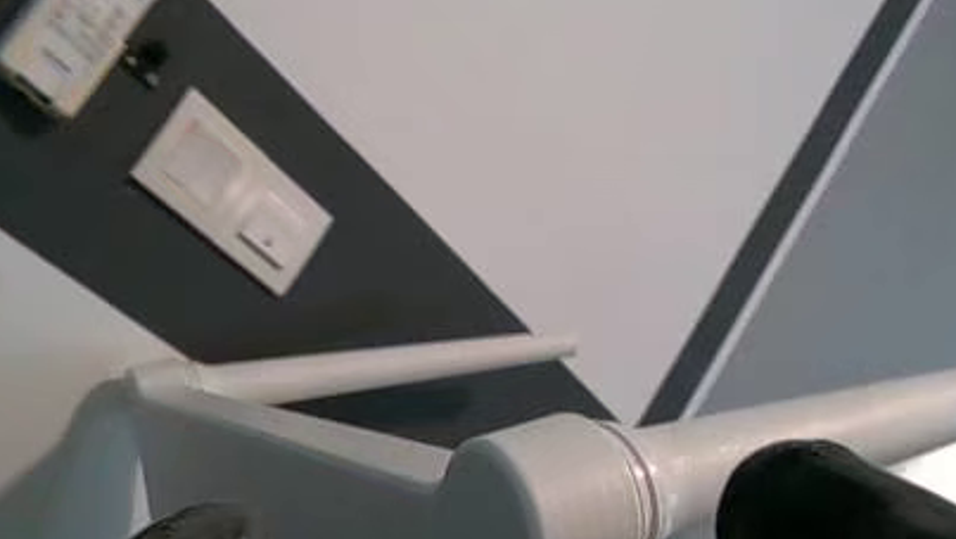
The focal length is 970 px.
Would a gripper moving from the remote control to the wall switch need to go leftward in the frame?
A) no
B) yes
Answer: A) no
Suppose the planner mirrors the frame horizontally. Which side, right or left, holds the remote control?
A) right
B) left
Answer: A) right
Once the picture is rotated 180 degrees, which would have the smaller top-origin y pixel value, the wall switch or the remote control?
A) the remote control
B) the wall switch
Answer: B) the wall switch
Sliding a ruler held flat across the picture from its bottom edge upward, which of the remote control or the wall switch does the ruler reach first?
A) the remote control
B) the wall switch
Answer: B) the wall switch
